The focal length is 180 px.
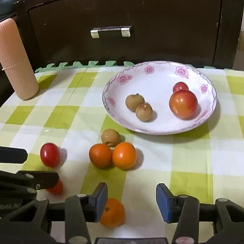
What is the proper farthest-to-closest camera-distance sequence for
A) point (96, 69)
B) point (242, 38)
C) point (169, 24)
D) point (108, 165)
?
point (242, 38) → point (96, 69) → point (169, 24) → point (108, 165)

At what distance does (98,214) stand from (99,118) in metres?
0.225

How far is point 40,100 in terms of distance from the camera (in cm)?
37.6

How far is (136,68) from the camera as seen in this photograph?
347 mm

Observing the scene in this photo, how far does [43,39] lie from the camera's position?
0.440 m

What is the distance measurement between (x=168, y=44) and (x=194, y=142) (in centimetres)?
23.5

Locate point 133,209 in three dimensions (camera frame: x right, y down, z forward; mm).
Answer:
(12, 103, 196)

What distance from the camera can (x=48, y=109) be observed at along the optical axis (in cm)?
34.9

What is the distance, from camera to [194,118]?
0.260 m

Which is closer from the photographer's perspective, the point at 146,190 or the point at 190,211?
the point at 190,211

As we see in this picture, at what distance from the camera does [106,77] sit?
15.51 inches

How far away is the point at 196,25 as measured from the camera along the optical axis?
316mm

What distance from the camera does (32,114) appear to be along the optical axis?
344mm

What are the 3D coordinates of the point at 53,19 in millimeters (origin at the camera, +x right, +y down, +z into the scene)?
(-174, -266, 388)

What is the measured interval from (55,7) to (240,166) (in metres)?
0.498

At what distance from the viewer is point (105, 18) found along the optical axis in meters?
0.363

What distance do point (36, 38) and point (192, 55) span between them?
410 millimetres

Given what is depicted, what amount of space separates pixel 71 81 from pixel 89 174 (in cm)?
24.6

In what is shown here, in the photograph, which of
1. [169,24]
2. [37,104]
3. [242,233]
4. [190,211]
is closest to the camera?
[242,233]

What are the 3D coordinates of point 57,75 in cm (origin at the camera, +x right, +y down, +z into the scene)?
(-16.5, -12.3, 43.7)

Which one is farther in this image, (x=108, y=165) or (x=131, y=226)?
(x=108, y=165)

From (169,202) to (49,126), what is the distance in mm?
273

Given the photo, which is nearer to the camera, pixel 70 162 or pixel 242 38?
pixel 70 162
